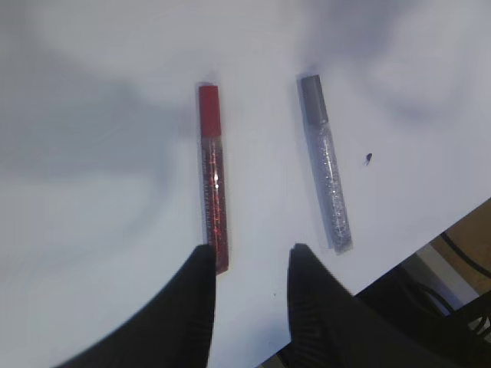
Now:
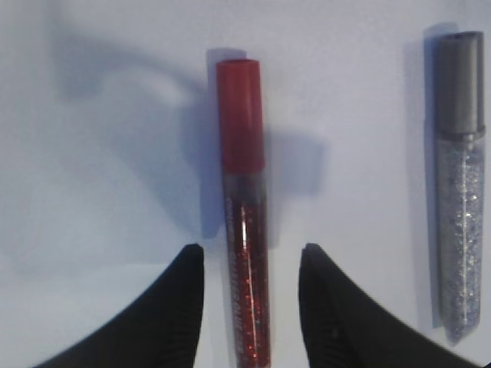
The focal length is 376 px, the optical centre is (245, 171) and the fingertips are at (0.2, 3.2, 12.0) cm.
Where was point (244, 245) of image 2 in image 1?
[211, 176]
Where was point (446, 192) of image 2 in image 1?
[315, 152]
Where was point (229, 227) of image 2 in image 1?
[204, 167]
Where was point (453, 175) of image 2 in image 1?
[316, 143]
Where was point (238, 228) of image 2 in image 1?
[208, 166]
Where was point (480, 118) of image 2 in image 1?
[324, 114]
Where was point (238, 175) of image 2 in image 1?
[209, 137]
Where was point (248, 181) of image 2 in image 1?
[213, 140]
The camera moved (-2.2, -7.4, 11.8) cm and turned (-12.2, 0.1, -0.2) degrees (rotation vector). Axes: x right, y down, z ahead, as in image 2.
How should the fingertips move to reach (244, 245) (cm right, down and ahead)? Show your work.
In image 1: (211, 176)
Lens distortion: small
With the camera's turn undone = (211, 176) rotated by (12.2, -0.1, 0.2) degrees = (210, 95)
Shift in y = 95 - 245 = -150 px
Pixels from centre = 95 - 171 = -76 px
Depth = (focal length * move down - pixels from centre * move ahead) / shift = (376 * (-7.4) - (-76) * 11.8) / (-150) = (-2782.4 - (-896.8)) / (-150) = -1885.6 / (-150) = 12.6 cm
Right of the camera = (x - centre x) * depth / focal length = (244 - 245) * 12.6 / 376 = 0.0 cm
Down from the camera = (y - centre y) * depth / focal length = (245 - 171) * 12.6 / 376 = 2.5 cm
From the fingertips = (right, down, depth) - fingertips = (0.0, 2.5, 12.6) - (0.2, 3.2, 12.0) = (-0.2, -0.7, 0.6) cm
Between the fingers? maybe
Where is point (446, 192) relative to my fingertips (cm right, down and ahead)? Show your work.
In image 1: (315, 152)
Lens distortion: small
With the camera's turn undone = (315, 152) rotated by (12.2, -0.1, 0.2) degrees = (317, 70)
Shift in x = 317 - 446 = -129 px
Pixels from centre = 317 - 245 = 72 px
Depth = (focal length * move right - pixels from centre * move ahead) / shift = (376 * (-2.2) - 72 * 11.8) / (-129) = (-827.2 - 849.6) / (-129) = -1676.8 / (-129) = 13.0 cm
Right of the camera = (x - centre x) * depth / focal length = (446 - 245) * 13.0 / 376 = 6.9 cm
Down from the camera = (y - centre y) * depth / focal length = (192 - 171) * 13.0 / 376 = 0.7 cm
From the fingertips = (right, down, depth) - fingertips = (6.9, 0.7, 13.0) - (0.2, 3.2, 12.0) = (6.7, -2.5, 1.0) cm
Between the fingers? no
